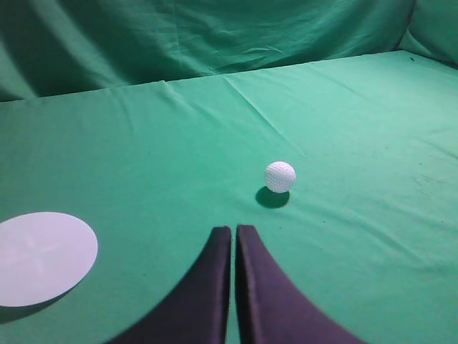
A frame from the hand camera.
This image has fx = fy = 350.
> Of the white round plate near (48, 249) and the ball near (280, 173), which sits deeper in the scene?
My answer is the ball.
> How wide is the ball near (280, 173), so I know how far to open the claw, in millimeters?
Probably around 38 millimeters.
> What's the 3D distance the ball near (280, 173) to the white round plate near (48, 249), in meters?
Straight line: 0.272 meters.
